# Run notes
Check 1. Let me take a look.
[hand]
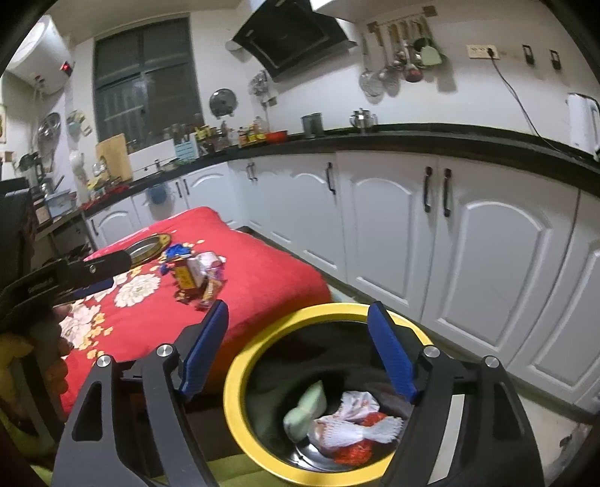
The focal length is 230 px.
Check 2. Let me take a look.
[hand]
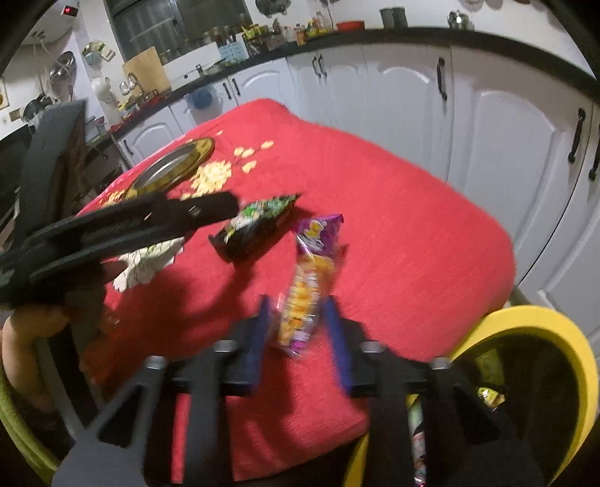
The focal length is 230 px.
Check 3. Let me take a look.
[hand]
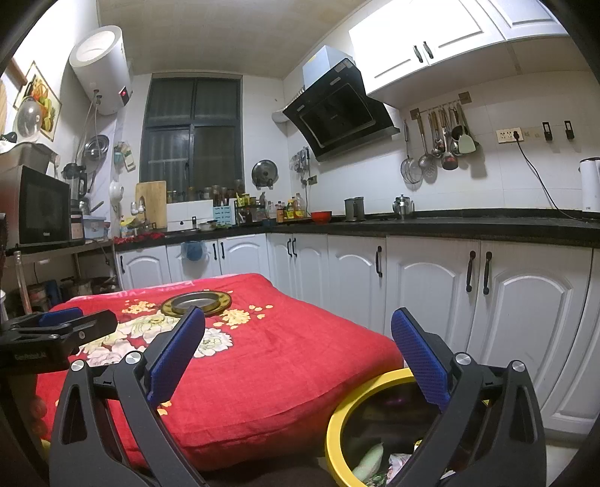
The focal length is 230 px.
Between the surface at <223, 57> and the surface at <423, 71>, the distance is 226 centimeters.
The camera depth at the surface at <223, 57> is 186 centimeters.
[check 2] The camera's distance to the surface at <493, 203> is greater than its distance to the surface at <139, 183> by 12 centimeters.
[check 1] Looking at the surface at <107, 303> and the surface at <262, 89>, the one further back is the surface at <262, 89>.
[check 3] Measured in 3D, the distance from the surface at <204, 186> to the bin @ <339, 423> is 239 centimeters.
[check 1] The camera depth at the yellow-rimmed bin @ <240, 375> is 26 centimeters.
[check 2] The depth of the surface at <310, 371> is 10 centimeters.
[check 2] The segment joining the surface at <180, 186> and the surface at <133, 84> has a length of 159 centimeters.
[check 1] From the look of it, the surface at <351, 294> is 105 centimeters from the camera.
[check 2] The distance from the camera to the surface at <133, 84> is 98 centimeters.
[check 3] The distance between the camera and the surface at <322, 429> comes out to 24 centimeters.
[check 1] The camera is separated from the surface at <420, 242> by 62 centimeters.
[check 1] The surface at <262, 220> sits 159 centimeters from the camera.
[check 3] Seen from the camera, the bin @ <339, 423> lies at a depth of 24 centimeters.
